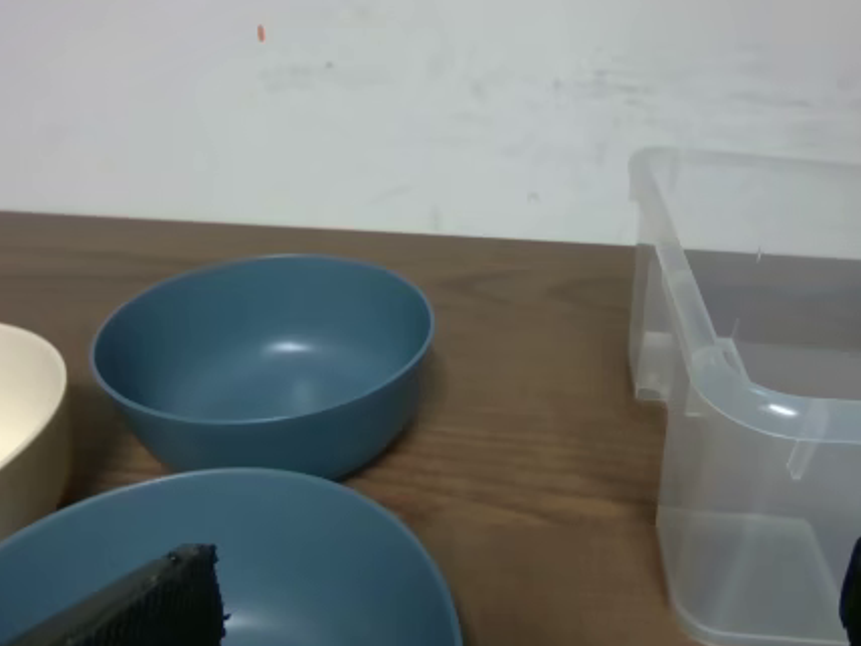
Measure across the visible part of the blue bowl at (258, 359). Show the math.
Physical size ≈ 15.3 cm
Edge pixels: (91, 354), (416, 371)
Apparent size = √((416 - 91)² + (371 - 354)²) = 325 px
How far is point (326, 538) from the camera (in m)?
0.25
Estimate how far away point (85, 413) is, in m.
0.37
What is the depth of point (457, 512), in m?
0.32
